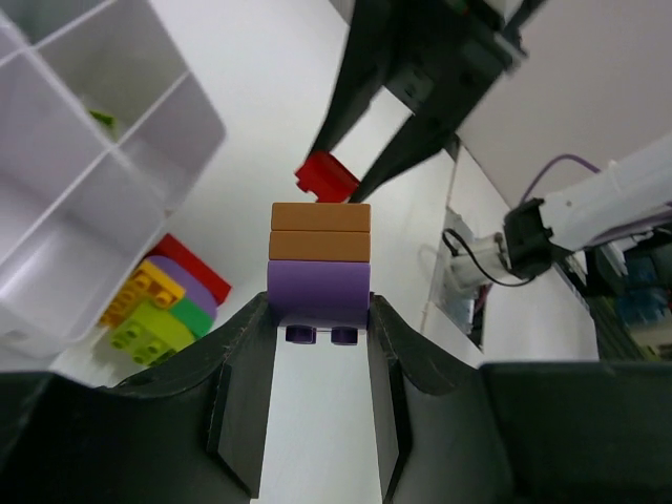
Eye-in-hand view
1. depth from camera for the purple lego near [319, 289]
Its depth is about 5.0 in.
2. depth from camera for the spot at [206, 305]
Its depth is about 11.5 in.
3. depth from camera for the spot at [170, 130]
Its depth is about 12.7 in.
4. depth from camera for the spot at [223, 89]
Its depth is about 16.7 in.
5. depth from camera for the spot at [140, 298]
Its depth is about 10.0 in.
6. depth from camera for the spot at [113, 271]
Its depth is about 11.2 in.
